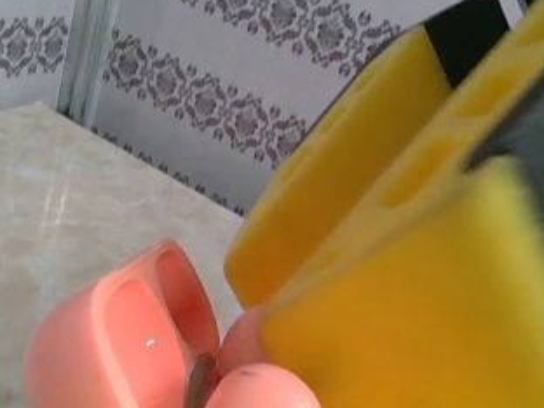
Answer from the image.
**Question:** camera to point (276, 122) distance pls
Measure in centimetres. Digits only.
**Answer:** 81.0

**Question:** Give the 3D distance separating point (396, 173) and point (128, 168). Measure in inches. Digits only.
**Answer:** 28.4

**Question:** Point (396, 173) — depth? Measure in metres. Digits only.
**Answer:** 0.084

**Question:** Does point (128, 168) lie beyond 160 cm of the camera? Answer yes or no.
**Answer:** no

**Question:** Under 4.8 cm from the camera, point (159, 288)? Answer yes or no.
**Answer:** no

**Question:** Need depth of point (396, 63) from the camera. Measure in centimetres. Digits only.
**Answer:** 13.5

